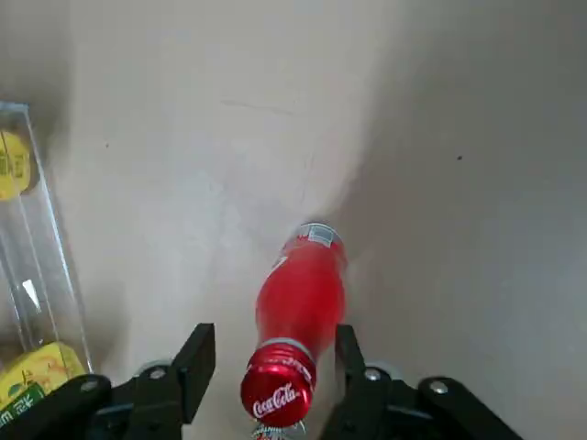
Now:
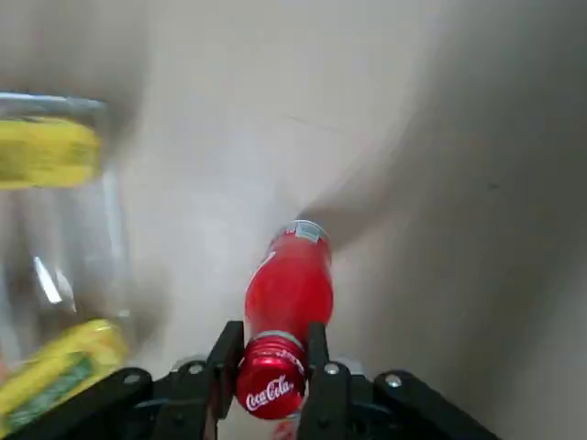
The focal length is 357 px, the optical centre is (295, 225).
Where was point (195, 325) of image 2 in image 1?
[154, 344]
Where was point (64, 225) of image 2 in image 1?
[0, 244]
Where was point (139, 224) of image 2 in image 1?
[82, 237]
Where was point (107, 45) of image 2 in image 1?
[24, 38]
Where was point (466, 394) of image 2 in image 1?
hidden
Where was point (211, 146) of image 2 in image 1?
[150, 144]
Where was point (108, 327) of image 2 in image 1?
[58, 352]
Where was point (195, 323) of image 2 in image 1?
[154, 341]
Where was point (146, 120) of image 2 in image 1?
[77, 121]
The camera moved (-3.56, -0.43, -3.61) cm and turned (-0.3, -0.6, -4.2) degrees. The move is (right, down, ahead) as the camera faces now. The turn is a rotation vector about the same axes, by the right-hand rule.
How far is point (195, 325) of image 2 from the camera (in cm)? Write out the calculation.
Match in image 1: (154, 344)
Lens distortion: small
With the camera's turn undone = (154, 344) rotated by (0.3, 0.6, 4.2) degrees = (150, 331)
Disparity in x = 150 - 195 = -45 px
Pixels from centre = 150 - 295 = -145 px
Depth = (focal length * move right - pixels from centre * move ahead) / disparity = (357 * (-3.56) - (-145) * (-3.61)) / (-45) = (-1270.92 - 523.45) / (-45) = -1794.37 / (-45) = 39.9 cm
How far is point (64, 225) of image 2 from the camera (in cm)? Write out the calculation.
Match in image 1: (0, 244)
Lens distortion: small
With the camera's turn undone = (0, 244) rotated by (0.3, 0.6, 4.2) degrees = (6, 221)
Disparity in x = 6 - 64 = -58 px
Pixels from centre = 6 - 295 = -289 px
Depth = (focal length * move right - pixels from centre * move ahead) / disparity = (357 * (-3.56) - (-289) * (-3.61)) / (-58) = (-1270.92 - 1043.29) / (-58) = -2314.21 / (-58) = 39.9 cm
